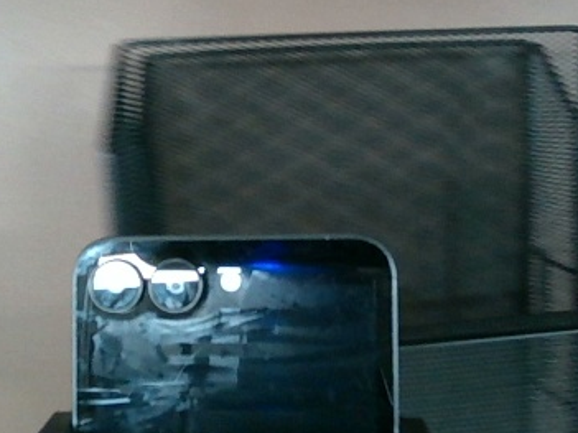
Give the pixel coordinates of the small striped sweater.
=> The camera can't see the small striped sweater from here.
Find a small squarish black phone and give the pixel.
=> (234,339)
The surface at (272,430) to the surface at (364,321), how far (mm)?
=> 32 mm
